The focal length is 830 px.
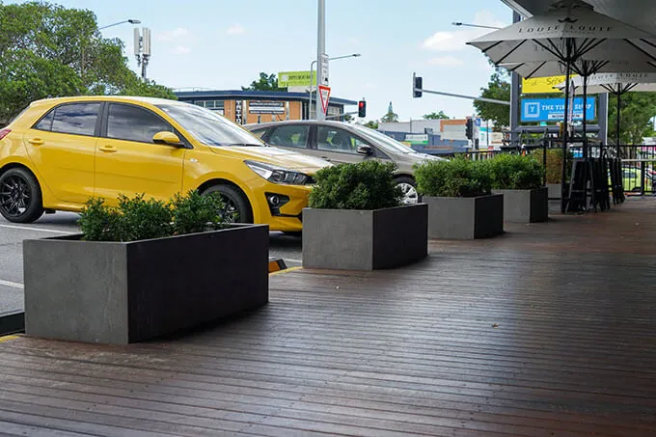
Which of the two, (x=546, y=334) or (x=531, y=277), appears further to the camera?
(x=531, y=277)

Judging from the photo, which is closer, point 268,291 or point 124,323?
point 124,323

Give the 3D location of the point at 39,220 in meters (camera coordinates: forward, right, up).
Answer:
(12.16, -4.23, -0.03)

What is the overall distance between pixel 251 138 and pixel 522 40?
487cm

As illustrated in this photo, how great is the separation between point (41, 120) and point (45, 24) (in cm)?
4113

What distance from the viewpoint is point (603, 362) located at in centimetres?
433

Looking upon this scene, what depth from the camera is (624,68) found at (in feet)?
54.6

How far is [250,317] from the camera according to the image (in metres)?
5.48

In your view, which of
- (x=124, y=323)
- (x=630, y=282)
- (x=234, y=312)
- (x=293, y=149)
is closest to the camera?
(x=124, y=323)

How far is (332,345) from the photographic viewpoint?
4.70m

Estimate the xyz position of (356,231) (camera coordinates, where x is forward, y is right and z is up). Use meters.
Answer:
(7.64, 0.26, -0.12)

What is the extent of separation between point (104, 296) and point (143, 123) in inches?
246

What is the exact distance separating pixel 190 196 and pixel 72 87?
44773mm

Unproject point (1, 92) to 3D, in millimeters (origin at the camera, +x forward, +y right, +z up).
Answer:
(44719, -17574, 6801)

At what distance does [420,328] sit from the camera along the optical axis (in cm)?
517

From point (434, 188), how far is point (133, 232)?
624 cm

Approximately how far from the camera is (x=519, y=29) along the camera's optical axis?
43.3 ft

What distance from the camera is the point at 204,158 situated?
32.1ft

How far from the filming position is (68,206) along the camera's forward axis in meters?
10.8

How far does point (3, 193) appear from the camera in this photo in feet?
37.7

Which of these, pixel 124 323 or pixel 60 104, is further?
pixel 60 104

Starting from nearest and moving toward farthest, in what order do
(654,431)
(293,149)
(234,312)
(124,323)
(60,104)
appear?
(654,431), (124,323), (234,312), (60,104), (293,149)

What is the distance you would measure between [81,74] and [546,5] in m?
36.6
